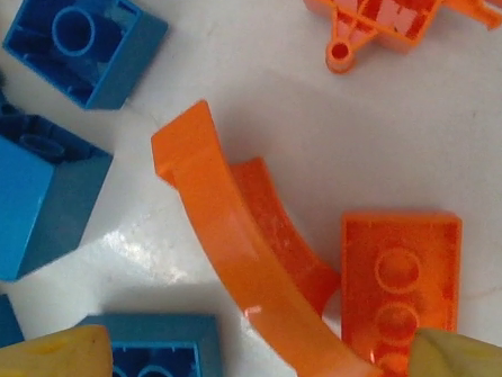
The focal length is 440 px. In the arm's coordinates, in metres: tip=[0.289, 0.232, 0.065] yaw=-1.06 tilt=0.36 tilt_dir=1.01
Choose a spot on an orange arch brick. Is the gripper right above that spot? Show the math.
Orange arch brick: at (280, 285)
Going straight down, the gripper lands at: (264, 336)
Offset right in the picture ≈ 0.003 m
Offset up in the picture ≈ 0.014 m
Picture right, in the arm's axes = (cos(yaw), sin(yaw)) = (cos(-1.06), sin(-1.06)) = (0.489, -0.872)
Picture up, in the arm's axes = (-sin(yaw), cos(yaw)) = (0.872, 0.489)
Move = offset right × picture right + offset up × picture up = 0.003 × (0.489, -0.872) + 0.014 × (0.872, 0.489) = (0.014, 0.004) m
Goal = tip + move = (0.289, 0.232) + (0.014, 0.004) = (0.303, 0.236) m
Length of the move = √(0.014² + 0.004²) = 0.015 m
Lined up (within 0.02 m)? 0.015 < 0.02, so yes
